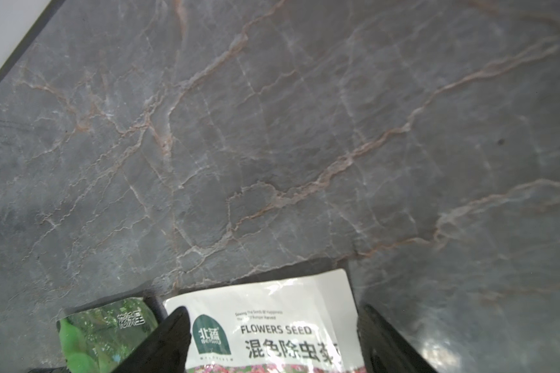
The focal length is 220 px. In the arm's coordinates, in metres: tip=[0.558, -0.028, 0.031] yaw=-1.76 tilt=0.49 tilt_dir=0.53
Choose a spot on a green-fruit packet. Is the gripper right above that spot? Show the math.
Green-fruit packet: at (101, 333)
Spot straight below the gripper: (286, 297)
Gap right in the picture ≈ -0.148 m
Gap up in the picture ≈ -0.059 m
Picture right, in the arm's axes = (cos(yaw), sin(yaw)) = (cos(-1.76), sin(-1.76)) = (-0.188, -0.982)
Picture up, in the arm's axes = (-sin(yaw), cos(yaw)) = (0.982, -0.188)
Move = gap right × picture right + gap up × picture up = -0.148 × (-0.188, -0.982) + (-0.059) × (0.982, -0.188) = (-0.030, 0.156) m
Target = tip + move = (0.558, -0.028) + (-0.030, 0.156) = (0.528, 0.128) m
Length of the move = √((-0.030)² + 0.156²) = 0.159 m
Lined up (within 0.02 m)? 0.159 ≥ 0.02, so no
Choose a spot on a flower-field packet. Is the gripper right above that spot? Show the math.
Flower-field packet: at (274, 333)
Spot straight below the gripper: (286, 297)
Gap right in the picture ≈ -0.007 m
Gap up in the picture ≈ -0.021 m
Picture right, in the arm's axes = (cos(yaw), sin(yaw)) = (cos(-1.76), sin(-1.76)) = (-0.188, -0.982)
Picture up, in the arm's axes = (-sin(yaw), cos(yaw)) = (0.982, -0.188)
Move = gap right × picture right + gap up × picture up = -0.007 × (-0.188, -0.982) + (-0.021) × (0.982, -0.188) = (-0.019, 0.011) m
Target = tip + move = (0.558, -0.028) + (-0.019, 0.011) = (0.539, -0.017) m
Length of the move = √((-0.019)² + 0.011²) = 0.022 m
Lined up (within 0.02 m)? 0.022 ≥ 0.02, so no
